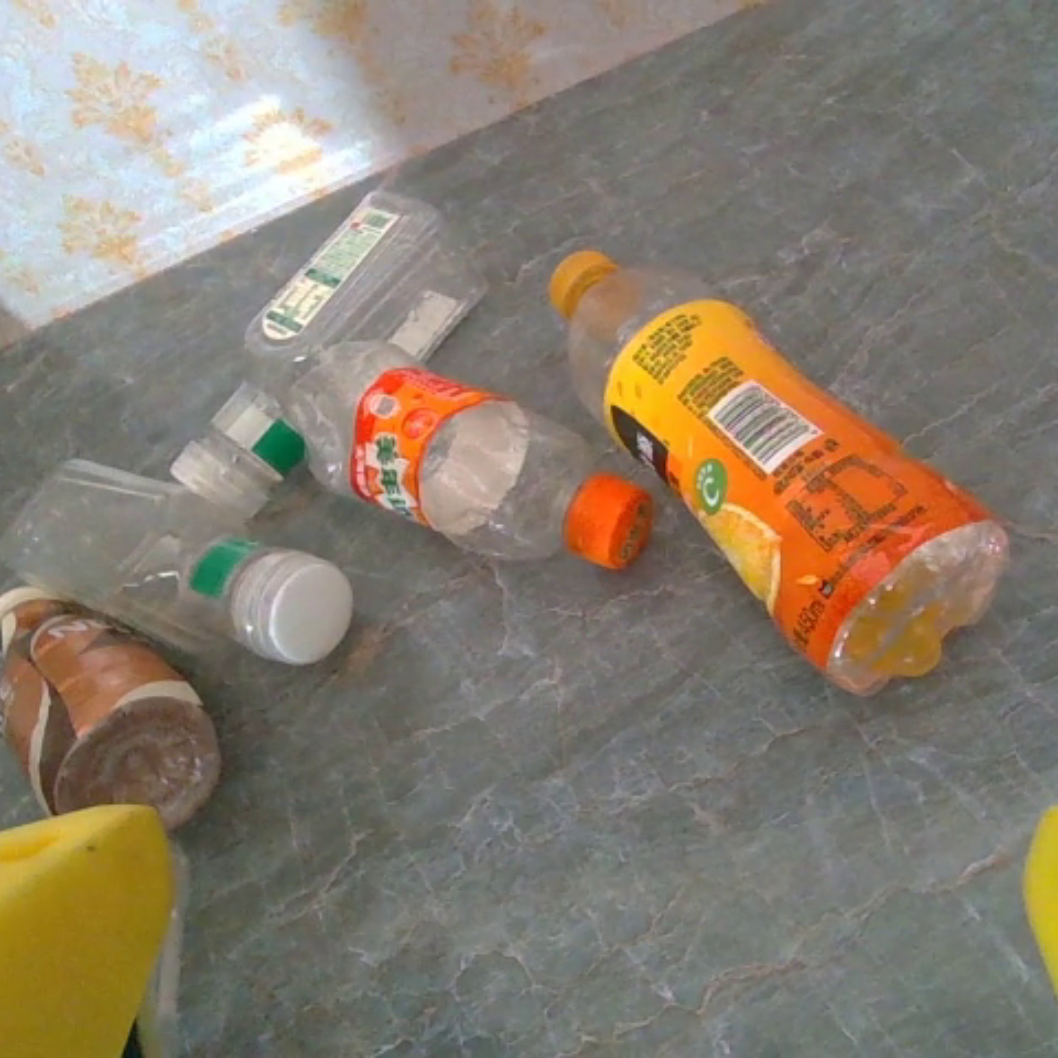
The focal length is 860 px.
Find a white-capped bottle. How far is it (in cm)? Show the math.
Location: (179, 574)
Edge pixels: (154, 635), (210, 501)
Apparent span = √((210 − 154)² + (635 − 501)²) = 145 px
Real span ≈ 5.8 cm
Distance = focal length × real span / apparent span = 860 × 5.8 / 145 = 34.4 cm
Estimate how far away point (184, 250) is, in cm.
57.2
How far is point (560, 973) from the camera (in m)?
0.244
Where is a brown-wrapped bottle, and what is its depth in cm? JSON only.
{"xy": [102, 717], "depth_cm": 27.7}
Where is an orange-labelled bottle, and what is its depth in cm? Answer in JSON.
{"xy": [796, 474], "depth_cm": 23.2}
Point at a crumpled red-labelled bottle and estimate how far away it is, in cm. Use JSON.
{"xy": [474, 452], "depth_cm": 30.3}
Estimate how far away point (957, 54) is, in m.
0.401
